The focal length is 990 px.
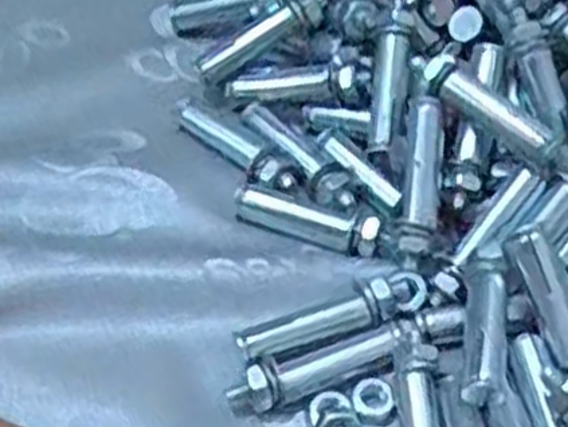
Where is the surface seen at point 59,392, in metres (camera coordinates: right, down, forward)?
(-0.067, 0.054, 0.295)

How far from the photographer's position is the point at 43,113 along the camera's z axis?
0.371 meters

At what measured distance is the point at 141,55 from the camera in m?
0.389

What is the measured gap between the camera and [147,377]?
298mm

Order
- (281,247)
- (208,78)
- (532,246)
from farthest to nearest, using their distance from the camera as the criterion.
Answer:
(208,78) > (281,247) > (532,246)

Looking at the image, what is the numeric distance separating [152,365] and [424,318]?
85 millimetres

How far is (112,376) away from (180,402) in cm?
2.4

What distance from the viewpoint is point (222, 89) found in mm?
368

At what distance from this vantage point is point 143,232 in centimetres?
33.1

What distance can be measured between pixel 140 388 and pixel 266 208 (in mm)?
77

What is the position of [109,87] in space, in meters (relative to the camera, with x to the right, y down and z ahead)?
(-0.066, -0.047, 0.378)

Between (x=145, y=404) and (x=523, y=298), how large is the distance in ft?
0.391

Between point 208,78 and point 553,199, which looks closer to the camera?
point 553,199

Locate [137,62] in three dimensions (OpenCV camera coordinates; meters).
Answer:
(-0.056, -0.058, 0.386)

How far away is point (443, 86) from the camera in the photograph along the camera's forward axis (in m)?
0.321

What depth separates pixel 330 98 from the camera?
0.357 metres

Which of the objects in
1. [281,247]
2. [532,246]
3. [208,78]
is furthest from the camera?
[208,78]

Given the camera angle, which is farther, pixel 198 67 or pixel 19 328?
pixel 198 67

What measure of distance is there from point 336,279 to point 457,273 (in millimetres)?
38

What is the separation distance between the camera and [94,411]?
0.949 ft

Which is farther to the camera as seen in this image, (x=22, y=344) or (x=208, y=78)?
(x=208, y=78)

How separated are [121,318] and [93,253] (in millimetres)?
27

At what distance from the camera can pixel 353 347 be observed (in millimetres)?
299
